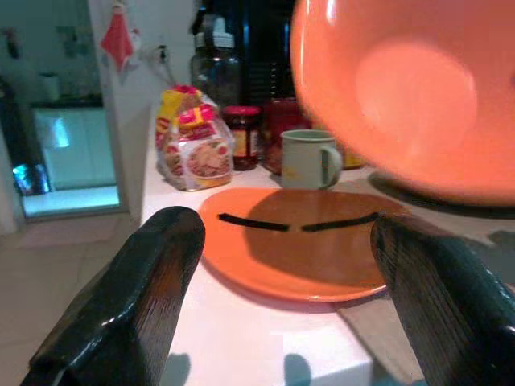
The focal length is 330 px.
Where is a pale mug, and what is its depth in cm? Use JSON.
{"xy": [310, 158], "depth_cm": 44.3}
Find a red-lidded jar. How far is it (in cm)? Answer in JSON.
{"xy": [242, 137], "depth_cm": 55.9}
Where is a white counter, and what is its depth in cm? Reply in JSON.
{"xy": [242, 338], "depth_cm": 20.5}
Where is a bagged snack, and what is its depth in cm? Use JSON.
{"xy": [194, 145], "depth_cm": 47.0}
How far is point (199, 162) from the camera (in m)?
0.475
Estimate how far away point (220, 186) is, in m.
0.496
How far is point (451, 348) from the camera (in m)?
0.063
